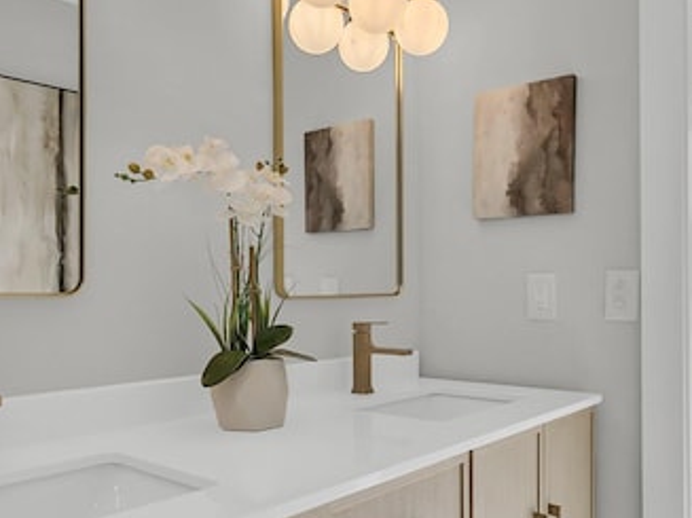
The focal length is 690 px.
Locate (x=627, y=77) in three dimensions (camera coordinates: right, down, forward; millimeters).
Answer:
(682, -435, 1756)

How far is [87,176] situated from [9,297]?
0.27 m

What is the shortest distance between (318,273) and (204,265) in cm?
39

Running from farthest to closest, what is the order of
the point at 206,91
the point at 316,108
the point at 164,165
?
the point at 316,108, the point at 206,91, the point at 164,165

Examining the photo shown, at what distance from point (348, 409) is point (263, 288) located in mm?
351

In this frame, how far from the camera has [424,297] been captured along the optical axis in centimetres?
210

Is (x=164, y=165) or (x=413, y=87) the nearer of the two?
(x=164, y=165)

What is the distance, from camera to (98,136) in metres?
1.29

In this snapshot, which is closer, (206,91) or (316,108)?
(206,91)

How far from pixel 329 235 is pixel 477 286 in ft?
1.56

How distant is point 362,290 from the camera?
74.6 inches

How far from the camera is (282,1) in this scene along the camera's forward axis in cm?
171

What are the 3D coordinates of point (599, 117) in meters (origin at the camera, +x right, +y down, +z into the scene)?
(0.63, -0.35, 1.80)

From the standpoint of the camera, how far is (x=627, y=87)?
5.76 feet

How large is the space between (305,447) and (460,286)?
3.38 ft

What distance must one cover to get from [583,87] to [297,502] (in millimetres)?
1414

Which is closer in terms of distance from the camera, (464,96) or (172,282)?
(172,282)

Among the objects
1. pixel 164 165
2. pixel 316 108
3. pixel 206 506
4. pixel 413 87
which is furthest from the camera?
pixel 413 87

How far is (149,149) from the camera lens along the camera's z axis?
1.34m

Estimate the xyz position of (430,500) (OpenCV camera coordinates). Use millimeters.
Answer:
(138, 395, 1092)

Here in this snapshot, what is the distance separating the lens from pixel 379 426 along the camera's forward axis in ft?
4.19

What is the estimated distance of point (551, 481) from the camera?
4.88 ft

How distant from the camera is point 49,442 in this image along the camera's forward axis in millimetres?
1139
